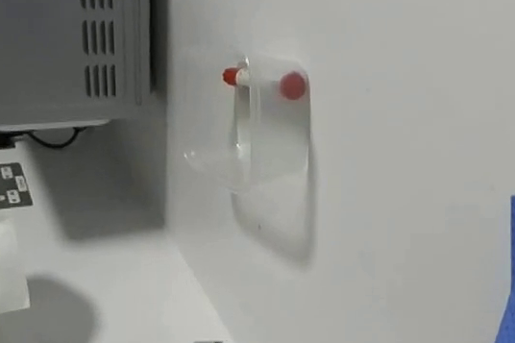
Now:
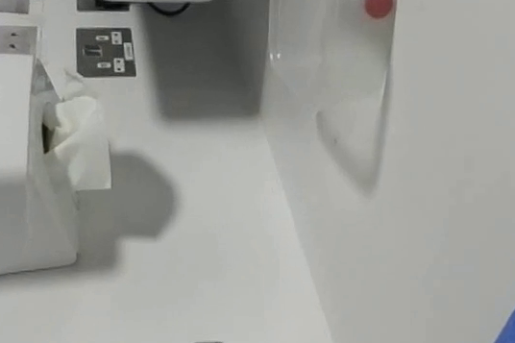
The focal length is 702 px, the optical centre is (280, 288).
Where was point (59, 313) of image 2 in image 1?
out of view
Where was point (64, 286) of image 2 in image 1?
out of view
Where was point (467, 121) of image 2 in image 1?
[406, 167]
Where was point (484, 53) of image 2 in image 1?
[414, 101]
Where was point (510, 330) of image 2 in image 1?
[502, 337]
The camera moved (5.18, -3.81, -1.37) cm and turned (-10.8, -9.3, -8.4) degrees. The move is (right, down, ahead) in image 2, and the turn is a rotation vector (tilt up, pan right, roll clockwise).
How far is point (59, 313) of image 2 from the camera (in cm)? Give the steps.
Match in image 1: out of view, so can't triangulate
Estimated depth ~ 69.9 cm
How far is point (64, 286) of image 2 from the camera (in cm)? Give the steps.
Match in image 1: out of view, so can't triangulate
Estimated depth ~ 72.1 cm
